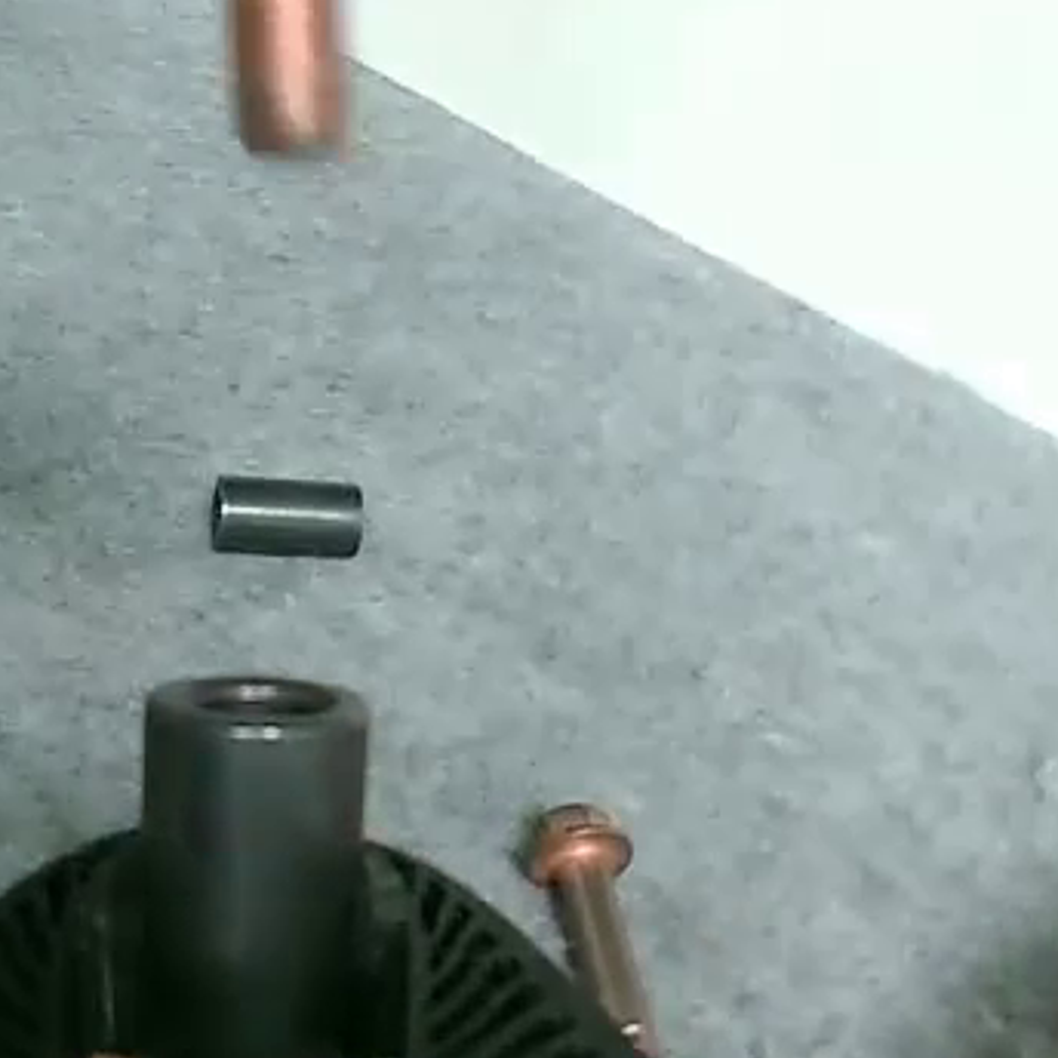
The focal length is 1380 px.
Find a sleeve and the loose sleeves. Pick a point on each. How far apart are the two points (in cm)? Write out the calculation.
Sleeve: pixel (253, 758), depth ≈ 11.3 cm
Loose sleeves: pixel (284, 518), depth ≈ 31.8 cm
Gap across the image ≈ 3.3 cm
Depth gap = 31.8 - 11.3 = 20.5 cm
Total distance = sqrt(gap across the image^2 + depth gap^2) = sqrt(3.3^2 + 20.5^2) = 20.8 cm
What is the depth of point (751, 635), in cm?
33.7
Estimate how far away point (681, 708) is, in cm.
31.0
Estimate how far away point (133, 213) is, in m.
0.449
